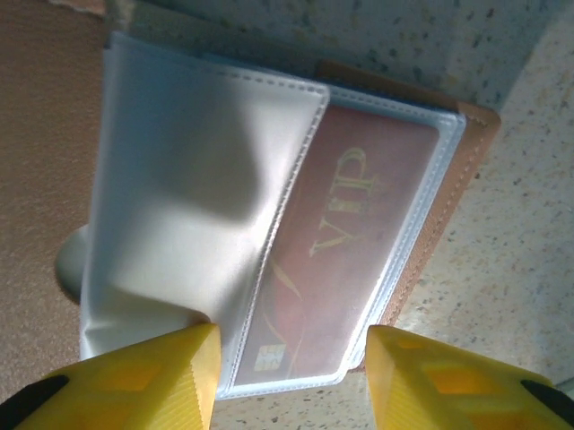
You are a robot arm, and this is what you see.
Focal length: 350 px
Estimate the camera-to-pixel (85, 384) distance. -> ~61 millimeters
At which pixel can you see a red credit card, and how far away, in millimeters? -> (354, 237), 96 millimeters
